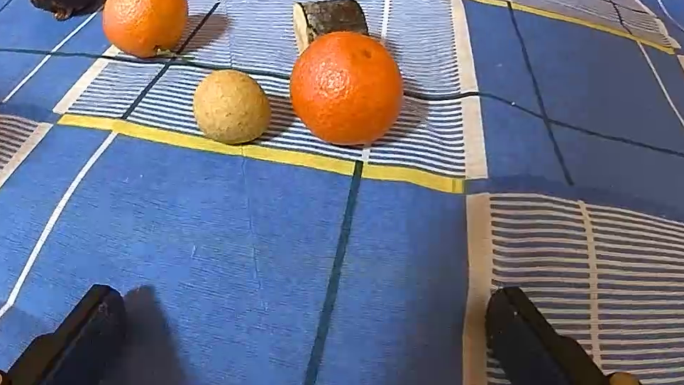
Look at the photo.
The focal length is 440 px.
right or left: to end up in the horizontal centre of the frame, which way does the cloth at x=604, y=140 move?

Left.

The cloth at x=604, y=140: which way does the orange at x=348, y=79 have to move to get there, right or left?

Right.

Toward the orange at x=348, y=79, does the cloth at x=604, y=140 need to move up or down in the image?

Up.

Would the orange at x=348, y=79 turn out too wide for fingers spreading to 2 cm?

Yep.

